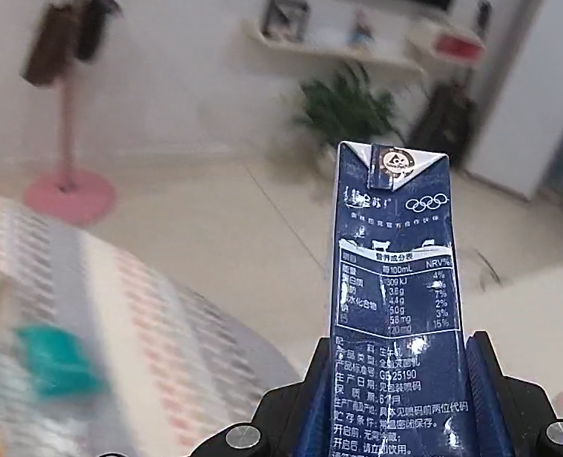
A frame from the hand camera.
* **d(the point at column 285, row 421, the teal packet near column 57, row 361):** 204 mm
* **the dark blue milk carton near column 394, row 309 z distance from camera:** 111 mm
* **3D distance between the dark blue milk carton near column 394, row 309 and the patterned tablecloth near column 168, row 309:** 234 mm
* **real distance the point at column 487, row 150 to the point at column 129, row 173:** 1939 mm
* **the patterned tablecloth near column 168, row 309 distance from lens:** 314 mm
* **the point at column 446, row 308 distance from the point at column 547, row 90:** 2563 mm
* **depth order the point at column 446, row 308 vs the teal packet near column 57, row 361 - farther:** The teal packet near column 57, row 361
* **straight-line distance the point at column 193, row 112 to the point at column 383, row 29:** 974 mm
